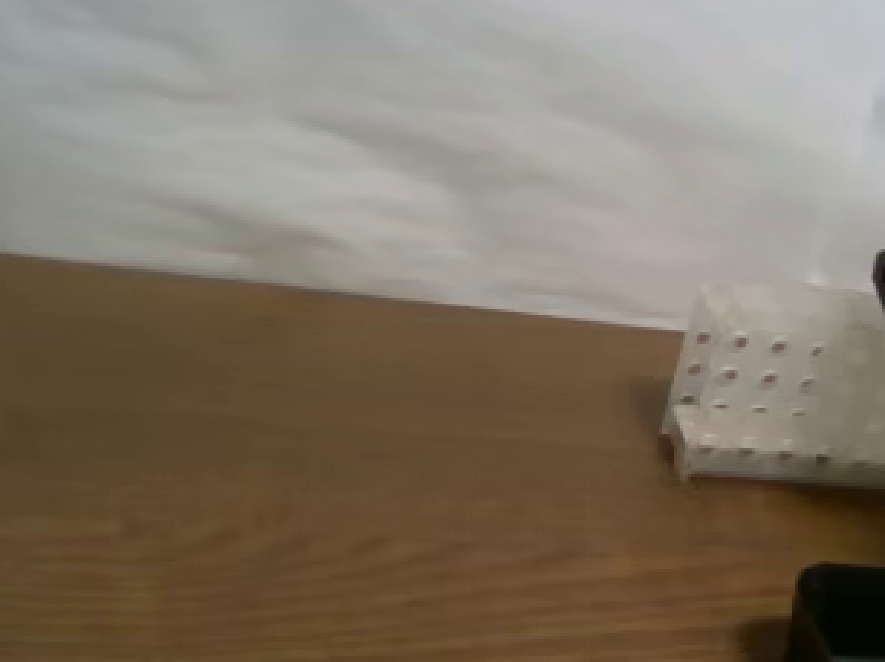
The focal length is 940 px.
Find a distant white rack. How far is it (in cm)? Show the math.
Location: (825, 406)
Endpoints: (829, 483), (843, 290)
Size in the image = sqrt((843 - 829)^2 + (483 - 290)^2) = 194 px
Actual size: about 10.6 cm
Depth = focal length * actual size / size in the image = 940 * 10.6 / 194 = 51.4 cm
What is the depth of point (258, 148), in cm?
56.3
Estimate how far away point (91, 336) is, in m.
0.514
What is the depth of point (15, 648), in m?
0.322
